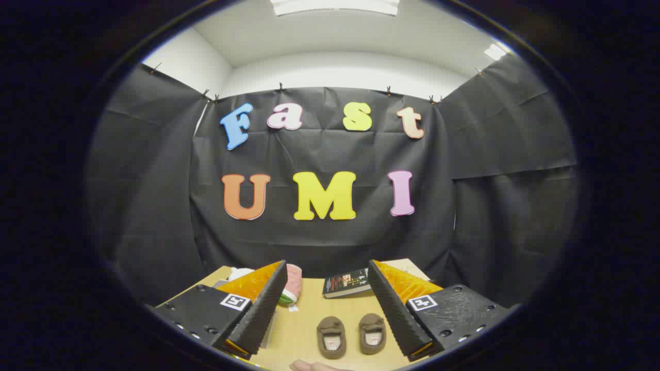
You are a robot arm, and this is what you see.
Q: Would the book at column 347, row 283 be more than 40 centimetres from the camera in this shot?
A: Yes.
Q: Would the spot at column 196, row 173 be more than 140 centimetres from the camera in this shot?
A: No.
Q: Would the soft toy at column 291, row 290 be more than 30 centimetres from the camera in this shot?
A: Yes.
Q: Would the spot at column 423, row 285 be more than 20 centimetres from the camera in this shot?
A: No.
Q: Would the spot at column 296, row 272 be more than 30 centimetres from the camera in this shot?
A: Yes.
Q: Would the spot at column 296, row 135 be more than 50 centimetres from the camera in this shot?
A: Yes.
